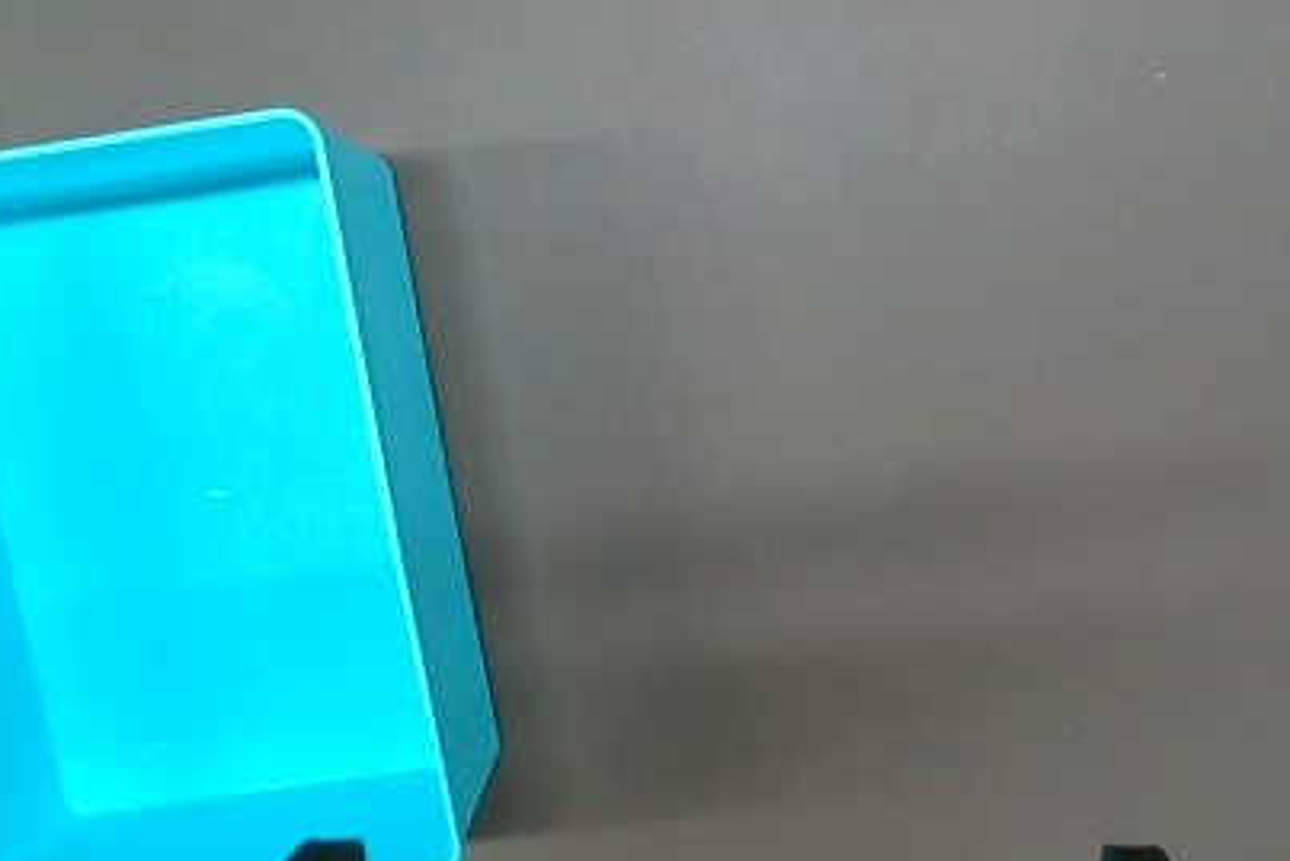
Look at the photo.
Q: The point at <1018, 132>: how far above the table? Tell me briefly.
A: Its height is 0.0 inches.
